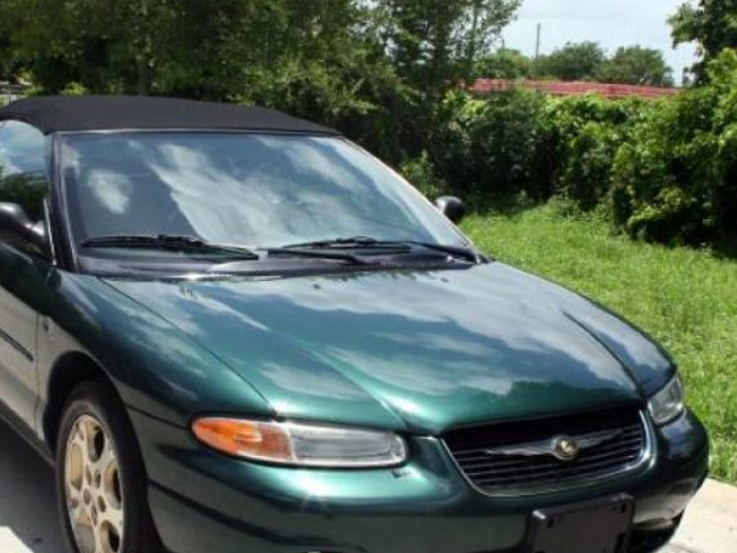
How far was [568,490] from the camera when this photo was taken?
10.2ft

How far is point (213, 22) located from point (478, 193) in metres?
4.61

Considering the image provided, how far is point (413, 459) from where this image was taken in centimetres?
295

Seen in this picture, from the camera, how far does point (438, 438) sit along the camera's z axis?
2985mm

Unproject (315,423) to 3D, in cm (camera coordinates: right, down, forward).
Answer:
(-13, 38, 294)

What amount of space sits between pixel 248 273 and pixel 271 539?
113 cm

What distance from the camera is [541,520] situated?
3.00 meters

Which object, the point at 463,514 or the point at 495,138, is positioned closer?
the point at 463,514

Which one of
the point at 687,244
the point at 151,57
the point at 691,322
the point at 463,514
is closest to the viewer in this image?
the point at 463,514

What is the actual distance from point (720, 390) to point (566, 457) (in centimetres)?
311

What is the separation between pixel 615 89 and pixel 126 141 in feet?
148

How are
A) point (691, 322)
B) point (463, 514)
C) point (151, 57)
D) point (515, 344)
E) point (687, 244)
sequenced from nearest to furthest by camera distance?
1. point (463, 514)
2. point (515, 344)
3. point (691, 322)
4. point (687, 244)
5. point (151, 57)

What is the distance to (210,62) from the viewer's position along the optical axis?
14739 mm

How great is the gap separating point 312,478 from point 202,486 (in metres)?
0.30

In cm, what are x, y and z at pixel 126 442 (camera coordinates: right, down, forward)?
(-68, 47, 323)

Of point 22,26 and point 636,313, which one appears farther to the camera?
point 22,26

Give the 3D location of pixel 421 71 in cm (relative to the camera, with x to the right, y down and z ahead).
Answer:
(80, -315, 1779)

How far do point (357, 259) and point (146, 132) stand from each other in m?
1.01

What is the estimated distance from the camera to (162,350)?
3.19 meters

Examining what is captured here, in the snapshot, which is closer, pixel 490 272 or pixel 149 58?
pixel 490 272

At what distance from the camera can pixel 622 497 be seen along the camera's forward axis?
317 centimetres

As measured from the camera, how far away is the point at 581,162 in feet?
47.3

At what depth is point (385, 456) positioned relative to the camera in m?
2.95
